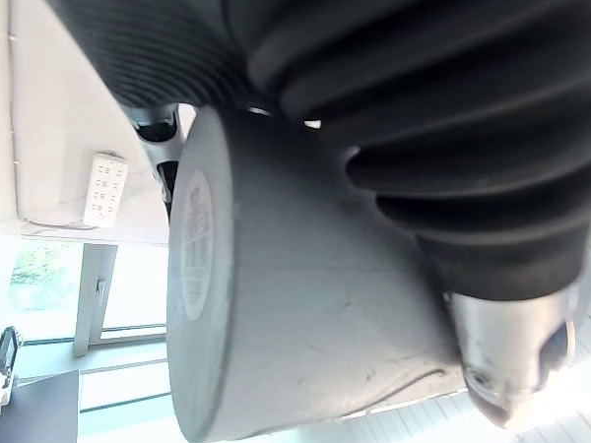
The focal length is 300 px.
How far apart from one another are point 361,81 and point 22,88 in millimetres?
782

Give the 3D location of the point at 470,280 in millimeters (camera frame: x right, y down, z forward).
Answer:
(40, 13, 66)

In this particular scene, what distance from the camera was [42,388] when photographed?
0.996 metres

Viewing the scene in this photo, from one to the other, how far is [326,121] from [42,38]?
2.354 ft

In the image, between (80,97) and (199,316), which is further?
(80,97)

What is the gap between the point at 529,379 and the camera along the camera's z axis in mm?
67

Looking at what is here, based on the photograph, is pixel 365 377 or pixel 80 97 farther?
pixel 80 97

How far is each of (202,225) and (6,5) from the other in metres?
0.705

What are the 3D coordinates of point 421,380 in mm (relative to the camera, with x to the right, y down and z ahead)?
(34, 43, 79)

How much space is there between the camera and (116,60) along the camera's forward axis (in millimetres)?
75

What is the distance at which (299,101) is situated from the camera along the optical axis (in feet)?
0.211

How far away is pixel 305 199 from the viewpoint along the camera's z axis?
0.069 m

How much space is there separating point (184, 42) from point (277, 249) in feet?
0.167

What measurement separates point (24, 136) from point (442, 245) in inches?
33.80

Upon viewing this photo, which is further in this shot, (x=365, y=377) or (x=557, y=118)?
(x=365, y=377)

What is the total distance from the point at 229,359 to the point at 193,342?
0.021 meters

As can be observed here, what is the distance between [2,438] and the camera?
0.891 meters

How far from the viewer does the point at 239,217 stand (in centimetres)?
6.2

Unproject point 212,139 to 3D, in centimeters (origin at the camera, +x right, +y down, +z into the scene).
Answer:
(-2.0, -2.0, 7.4)

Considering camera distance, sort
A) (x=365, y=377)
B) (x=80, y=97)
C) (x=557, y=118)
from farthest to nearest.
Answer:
(x=80, y=97)
(x=365, y=377)
(x=557, y=118)

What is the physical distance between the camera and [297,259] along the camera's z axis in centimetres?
6.5

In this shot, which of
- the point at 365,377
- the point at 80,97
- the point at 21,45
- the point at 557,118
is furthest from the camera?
the point at 80,97

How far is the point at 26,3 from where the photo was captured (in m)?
0.498
